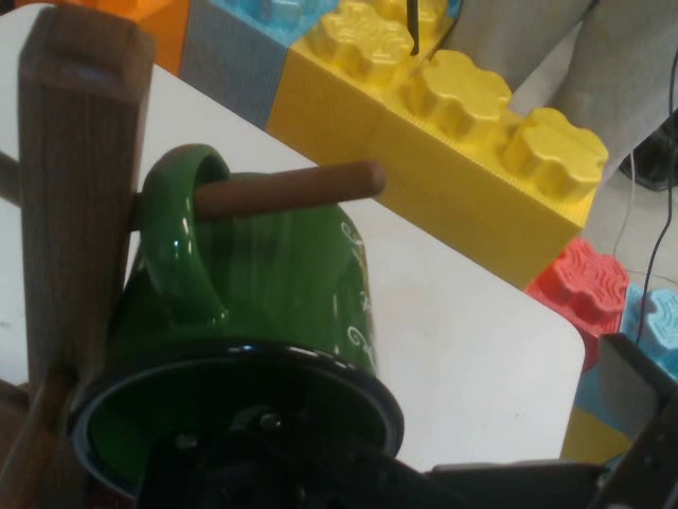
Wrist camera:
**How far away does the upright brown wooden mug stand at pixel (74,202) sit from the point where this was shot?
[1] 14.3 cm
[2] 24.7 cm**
1

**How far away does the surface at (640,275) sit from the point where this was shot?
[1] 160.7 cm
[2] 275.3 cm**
1

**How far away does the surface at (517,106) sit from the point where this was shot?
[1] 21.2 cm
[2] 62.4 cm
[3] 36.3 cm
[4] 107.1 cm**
4

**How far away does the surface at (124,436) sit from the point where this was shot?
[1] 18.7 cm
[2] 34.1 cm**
1

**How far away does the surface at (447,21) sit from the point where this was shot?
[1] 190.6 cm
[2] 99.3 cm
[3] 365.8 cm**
2

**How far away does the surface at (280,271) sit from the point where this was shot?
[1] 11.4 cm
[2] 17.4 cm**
2

